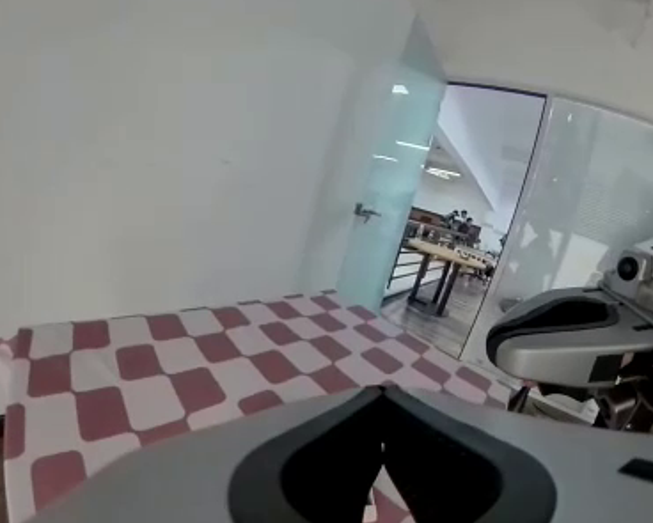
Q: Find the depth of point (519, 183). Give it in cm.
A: 187.0 centimetres
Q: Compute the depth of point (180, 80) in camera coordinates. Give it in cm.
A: 80.3 centimetres
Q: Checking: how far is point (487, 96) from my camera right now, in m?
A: 1.888 metres
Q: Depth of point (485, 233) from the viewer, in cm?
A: 251.2 centimetres
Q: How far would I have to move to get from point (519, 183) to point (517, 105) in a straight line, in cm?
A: 71.5 centimetres
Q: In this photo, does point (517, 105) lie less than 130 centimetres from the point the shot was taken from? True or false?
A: False
